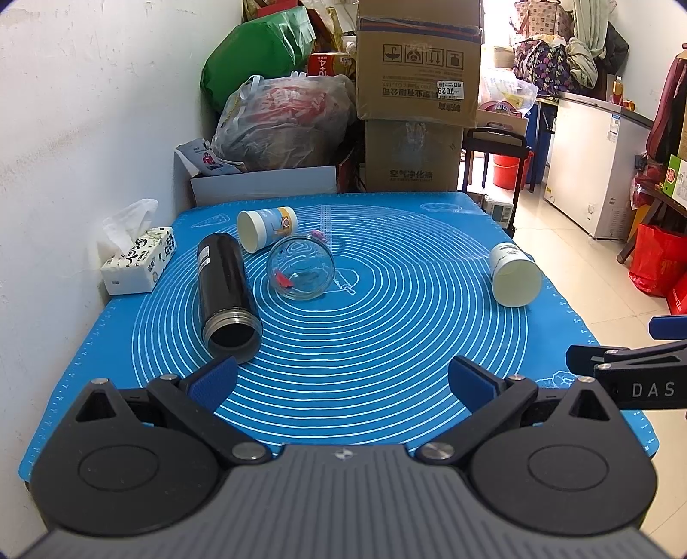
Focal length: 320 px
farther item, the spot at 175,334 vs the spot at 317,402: The spot at 175,334.
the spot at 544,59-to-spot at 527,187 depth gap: 0.658 m.
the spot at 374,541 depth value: 0.037 m.
